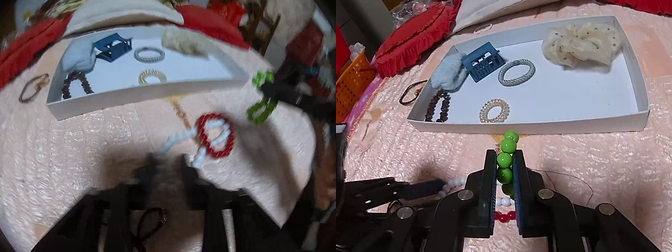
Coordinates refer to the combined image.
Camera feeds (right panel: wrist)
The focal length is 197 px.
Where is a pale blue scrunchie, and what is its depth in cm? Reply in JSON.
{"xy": [446, 72], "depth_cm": 33.6}
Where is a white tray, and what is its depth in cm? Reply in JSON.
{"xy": [642, 103], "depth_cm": 17.2}
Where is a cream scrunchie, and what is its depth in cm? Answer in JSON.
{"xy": [582, 46], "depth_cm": 23.2}
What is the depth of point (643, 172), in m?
0.144
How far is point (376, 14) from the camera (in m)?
1.365
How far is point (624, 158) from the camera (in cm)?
16.3
